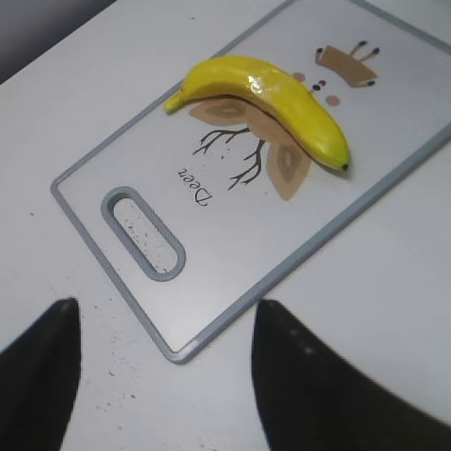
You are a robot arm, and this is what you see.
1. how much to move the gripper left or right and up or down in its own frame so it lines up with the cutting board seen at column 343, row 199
Right: 14.4 cm, then down: 4.8 cm.
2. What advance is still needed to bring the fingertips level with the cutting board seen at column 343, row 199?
25.0 cm.
